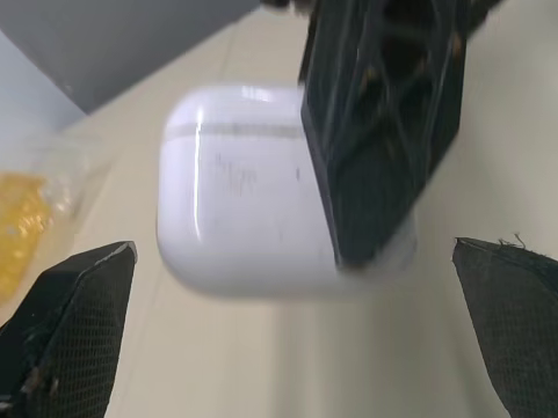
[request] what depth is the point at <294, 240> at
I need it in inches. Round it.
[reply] 4 in.
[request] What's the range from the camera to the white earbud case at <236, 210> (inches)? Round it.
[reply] 4 in.
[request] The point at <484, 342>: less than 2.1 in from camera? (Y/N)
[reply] N.
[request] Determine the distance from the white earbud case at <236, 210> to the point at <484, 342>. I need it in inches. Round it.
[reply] 2 in.
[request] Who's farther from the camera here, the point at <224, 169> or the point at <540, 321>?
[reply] The point at <224, 169>.
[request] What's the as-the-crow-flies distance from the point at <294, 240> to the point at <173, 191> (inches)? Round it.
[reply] 1 in.
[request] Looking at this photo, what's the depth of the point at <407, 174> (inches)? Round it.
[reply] 3 in.
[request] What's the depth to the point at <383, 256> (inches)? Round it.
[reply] 4 in.
